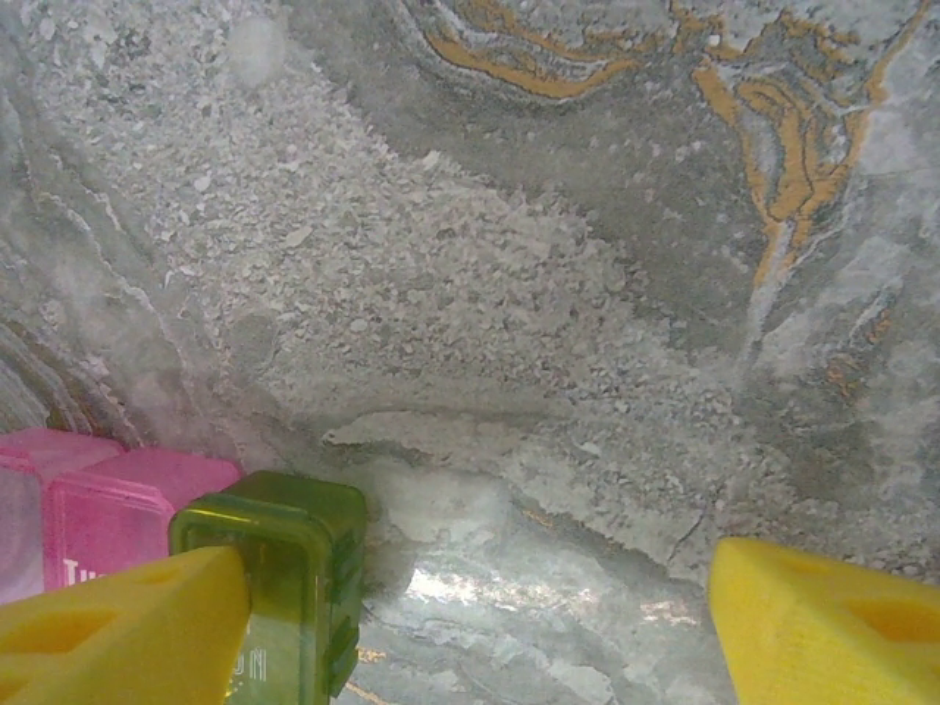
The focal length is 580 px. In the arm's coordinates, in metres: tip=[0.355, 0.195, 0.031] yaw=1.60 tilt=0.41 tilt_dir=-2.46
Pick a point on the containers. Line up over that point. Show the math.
Containers: pixel (125, 507)
Where the gripper would land: (499, 530)
Offset right in the image ≈ -0.064 m
Offset up in the image ≈ 0.008 m
Image right, in the arm's axes = (cos(yaw), sin(yaw)) = (cos(1.60), sin(1.60)) = (-0.029, 1.000)
Image up, in the arm's axes = (-sin(yaw), cos(yaw)) = (-1.000, -0.029)
Move = offset right * image right + offset up * image up = -0.064 * (-0.029, 1.000) + 0.008 * (-1.000, -0.029) = (-0.006, -0.064) m
Goal = tip + move = (0.355, 0.195) + (-0.006, -0.064) = (0.349, 0.131) m
Length of the move = sqrt((-0.006)^2 + (-0.064)^2) = 0.064 m
Already lined up (within 0.02 m)? 0.064 >= 0.02, so no
